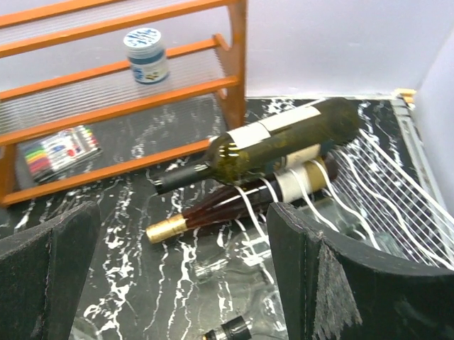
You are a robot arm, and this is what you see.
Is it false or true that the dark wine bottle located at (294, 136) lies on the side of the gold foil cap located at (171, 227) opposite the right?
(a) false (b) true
a
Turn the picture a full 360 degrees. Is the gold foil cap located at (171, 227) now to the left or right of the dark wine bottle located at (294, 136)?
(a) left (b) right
a
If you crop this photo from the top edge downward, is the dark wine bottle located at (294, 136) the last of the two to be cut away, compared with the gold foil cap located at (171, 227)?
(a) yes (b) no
b
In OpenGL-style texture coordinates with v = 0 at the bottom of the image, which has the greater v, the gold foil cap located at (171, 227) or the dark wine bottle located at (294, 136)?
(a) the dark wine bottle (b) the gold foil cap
a
